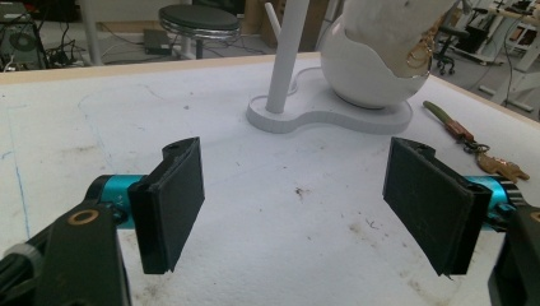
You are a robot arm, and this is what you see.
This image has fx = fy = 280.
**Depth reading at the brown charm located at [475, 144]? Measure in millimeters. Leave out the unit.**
349

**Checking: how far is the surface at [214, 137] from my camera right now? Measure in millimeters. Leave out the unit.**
268

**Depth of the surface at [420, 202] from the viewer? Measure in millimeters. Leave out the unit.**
86

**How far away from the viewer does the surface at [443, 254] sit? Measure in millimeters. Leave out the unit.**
76

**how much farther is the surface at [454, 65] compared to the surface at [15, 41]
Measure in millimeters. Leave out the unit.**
2266

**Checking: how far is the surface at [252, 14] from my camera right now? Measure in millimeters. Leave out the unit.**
2687

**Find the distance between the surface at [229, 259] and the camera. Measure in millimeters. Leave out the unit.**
171

